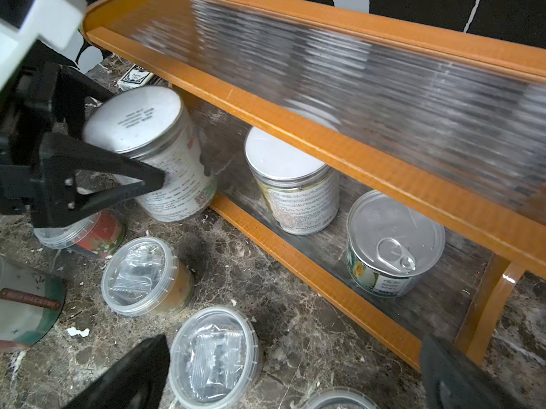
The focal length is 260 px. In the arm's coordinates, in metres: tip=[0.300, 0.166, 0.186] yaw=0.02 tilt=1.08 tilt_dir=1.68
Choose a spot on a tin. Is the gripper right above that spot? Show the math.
Tin: pixel (396, 241)
Where the gripper would land: (321, 375)
Gap right in the image ≈ 0.069 m
Gap up in the image ≈ 0.081 m
Image right, in the arm's axes = (cos(yaw), sin(yaw)) = (cos(0.02), sin(0.02)) = (1.000, 0.020)
Image up, in the arm's axes = (-sin(yaw), cos(yaw)) = (-0.020, 1.000)
Move = gap right × image right + gap up × image up = 0.069 × (1.000, 0.020) + 0.081 × (-0.020, 1.000) = (0.067, 0.082) m
Goal = tip + move = (0.300, 0.166) + (0.067, 0.082) = (0.367, 0.248) m
Length of the move = √(0.067² + 0.082²) = 0.106 m
Lined up (within 0.02 m)? 0.106 ≥ 0.02, so no
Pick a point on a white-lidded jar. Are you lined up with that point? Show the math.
White-lidded jar: pixel (139, 125)
Where the gripper would land: (321, 375)
Gap right in the image ≈ -0.129 m
Gap up in the image ≈ 0.154 m
Image right, in the arm's axes = (cos(yaw), sin(yaw)) = (cos(0.02), sin(0.02)) = (1.000, 0.020)
Image up, in the arm's axes = (-sin(yaw), cos(yaw)) = (-0.020, 1.000)
Move = gap right × image right + gap up × image up = -0.129 × (1.000, 0.020) + 0.154 × (-0.020, 1.000) = (-0.132, 0.151) m
Goal = tip + move = (0.300, 0.166) + (-0.132, 0.151) = (0.168, 0.317) m
Length of the move = √((-0.132)² + 0.151²) = 0.201 m
Lined up (within 0.02 m)? 0.201 ≥ 0.02, so no
